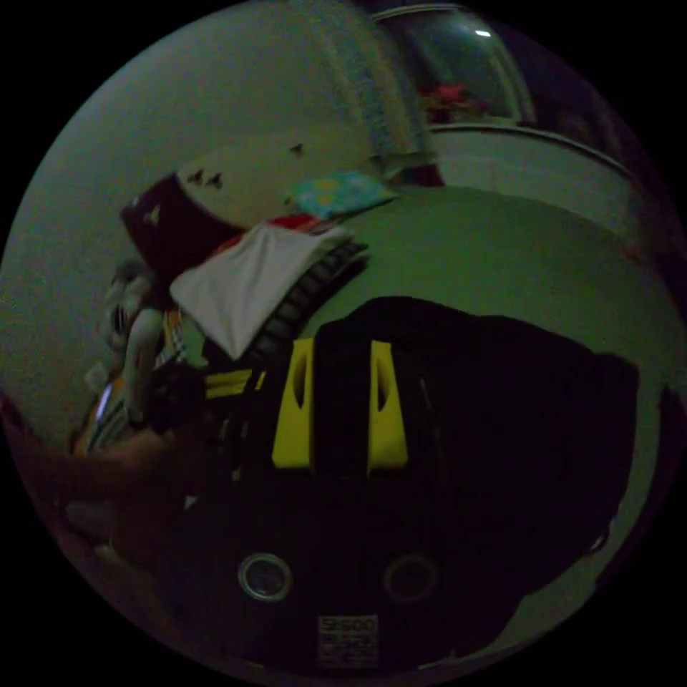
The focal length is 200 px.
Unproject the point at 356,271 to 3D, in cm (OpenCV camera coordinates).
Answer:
(2.9, -21.6, 53.6)

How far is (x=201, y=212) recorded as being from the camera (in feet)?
2.52

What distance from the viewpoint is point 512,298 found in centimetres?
33.9

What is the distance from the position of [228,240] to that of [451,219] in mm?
1128

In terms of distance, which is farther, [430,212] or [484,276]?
[430,212]

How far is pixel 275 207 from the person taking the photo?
1.00m

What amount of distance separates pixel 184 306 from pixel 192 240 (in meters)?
0.75

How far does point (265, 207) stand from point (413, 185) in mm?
1215

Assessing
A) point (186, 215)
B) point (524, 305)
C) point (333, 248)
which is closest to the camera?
point (524, 305)

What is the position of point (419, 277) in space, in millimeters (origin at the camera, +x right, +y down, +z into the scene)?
(180, -177, 460)

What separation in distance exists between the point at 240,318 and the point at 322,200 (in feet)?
2.94

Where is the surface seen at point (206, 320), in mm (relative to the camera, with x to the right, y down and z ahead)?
(-310, -66, 386)

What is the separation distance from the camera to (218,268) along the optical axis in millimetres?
453

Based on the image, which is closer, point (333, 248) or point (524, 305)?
point (524, 305)

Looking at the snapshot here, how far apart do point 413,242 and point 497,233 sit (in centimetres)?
32.9

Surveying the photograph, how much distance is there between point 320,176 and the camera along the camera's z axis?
104.1 cm

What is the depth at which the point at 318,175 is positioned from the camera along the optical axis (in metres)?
1.04

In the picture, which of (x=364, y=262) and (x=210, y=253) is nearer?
(x=364, y=262)

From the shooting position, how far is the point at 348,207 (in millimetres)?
945

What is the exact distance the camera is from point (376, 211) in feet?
3.14

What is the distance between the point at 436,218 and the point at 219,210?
3.625ft

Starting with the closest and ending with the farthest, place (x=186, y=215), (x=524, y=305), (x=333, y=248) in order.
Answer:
(x=524, y=305) < (x=333, y=248) < (x=186, y=215)

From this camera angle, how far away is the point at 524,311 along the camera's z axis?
309 mm
